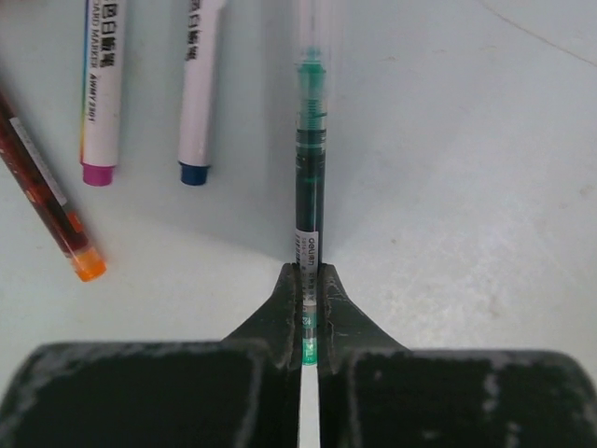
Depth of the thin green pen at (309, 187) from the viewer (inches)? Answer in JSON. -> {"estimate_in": 5.1}
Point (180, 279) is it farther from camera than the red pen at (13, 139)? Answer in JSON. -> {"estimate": true}
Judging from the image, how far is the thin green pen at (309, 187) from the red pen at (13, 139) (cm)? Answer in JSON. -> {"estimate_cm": 9.2}
